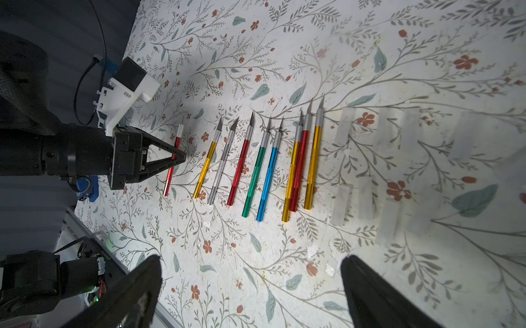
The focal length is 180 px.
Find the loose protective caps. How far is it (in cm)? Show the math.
Position in the image: (339, 204)
Edge pixels: (336, 225), (345, 185)
Apparent span = √((345 - 336)² + (225 - 185)²) = 41 px
Actual span ≈ 4.1 cm
Distance from the camera = focal length · actual span / apparent span = 180 · 4.1 / 41 = 18.0 cm
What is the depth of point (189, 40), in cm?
41.0
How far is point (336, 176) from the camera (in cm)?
20.7
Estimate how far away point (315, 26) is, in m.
0.258
